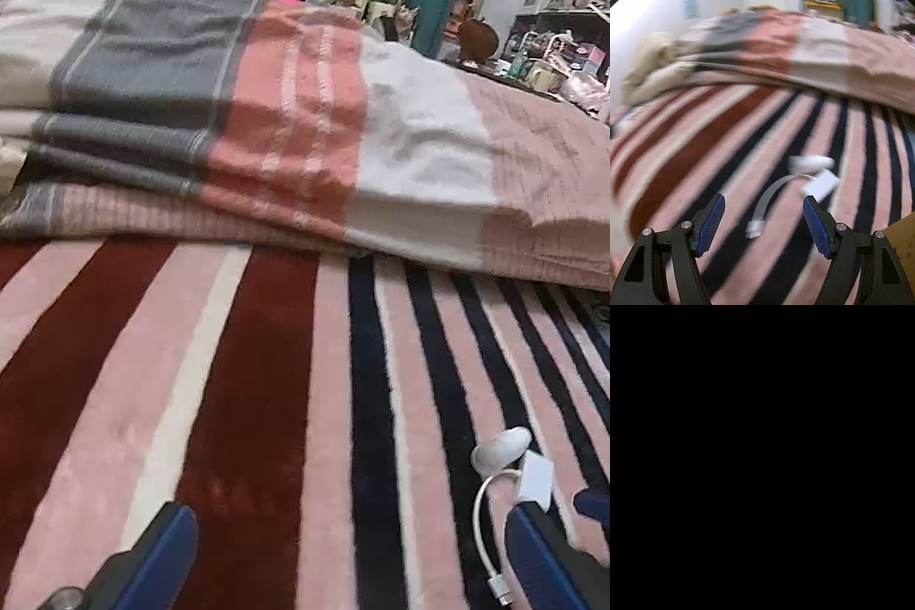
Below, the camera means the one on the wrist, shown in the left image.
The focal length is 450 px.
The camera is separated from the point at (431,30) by 227.4 cm.
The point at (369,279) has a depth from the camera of 48.6 cm.
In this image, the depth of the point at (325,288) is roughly 44.7 cm.
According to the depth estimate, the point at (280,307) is 40.2 cm from the camera.
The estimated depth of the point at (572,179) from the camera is 49.9 cm.
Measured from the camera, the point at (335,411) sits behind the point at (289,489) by 6.2 cm.
